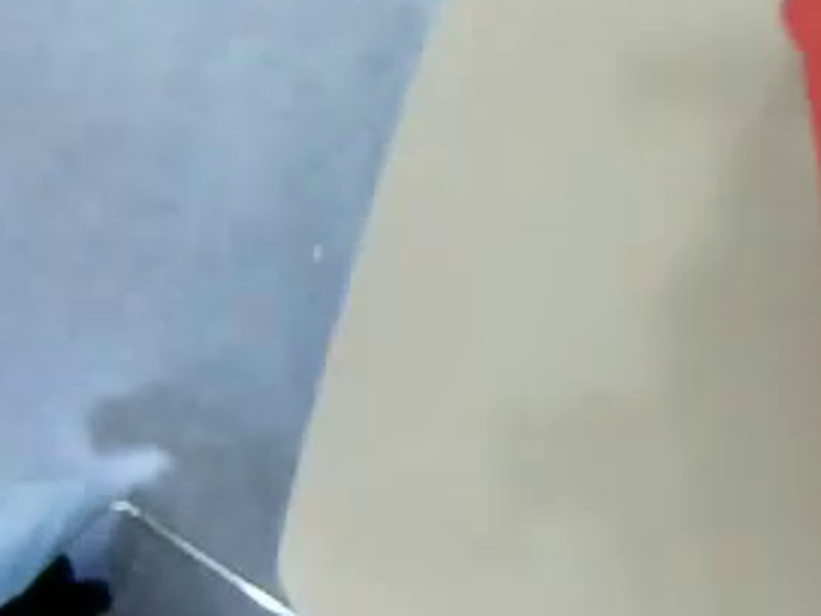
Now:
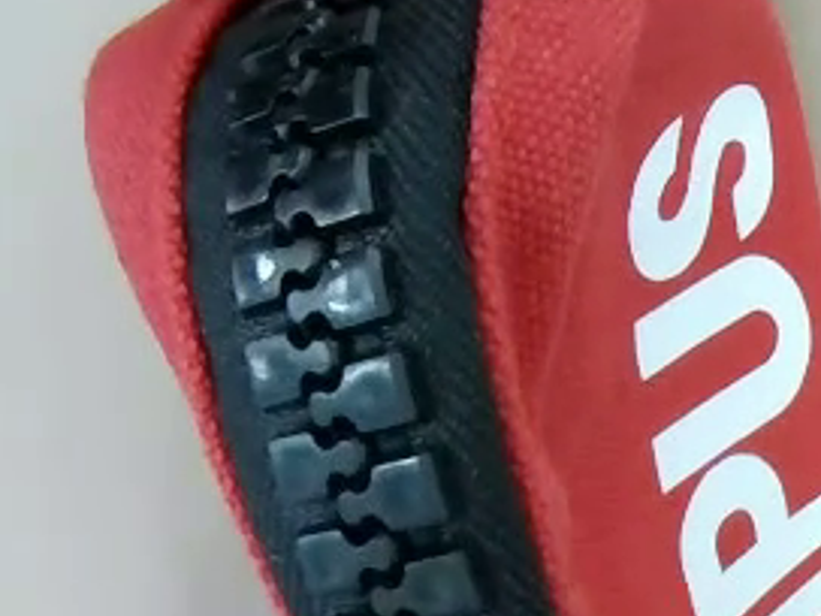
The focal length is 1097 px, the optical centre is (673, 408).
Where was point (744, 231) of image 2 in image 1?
out of view
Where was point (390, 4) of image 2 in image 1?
out of view
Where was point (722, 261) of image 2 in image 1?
out of view
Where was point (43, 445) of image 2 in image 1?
[589, 234]
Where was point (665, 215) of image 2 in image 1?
out of view
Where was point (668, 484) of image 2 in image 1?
out of view
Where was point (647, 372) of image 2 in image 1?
out of view
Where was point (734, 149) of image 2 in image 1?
out of view
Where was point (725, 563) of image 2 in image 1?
out of view
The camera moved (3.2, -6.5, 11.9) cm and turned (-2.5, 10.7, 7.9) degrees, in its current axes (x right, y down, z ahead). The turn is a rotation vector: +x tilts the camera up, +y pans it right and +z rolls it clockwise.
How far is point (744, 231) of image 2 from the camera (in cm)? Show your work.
Match in image 1: out of view, so can't triangulate
Depth: about 14.4 cm
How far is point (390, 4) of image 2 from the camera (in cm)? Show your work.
Match in image 1: out of view, so can't triangulate
Depth: about 8.8 cm
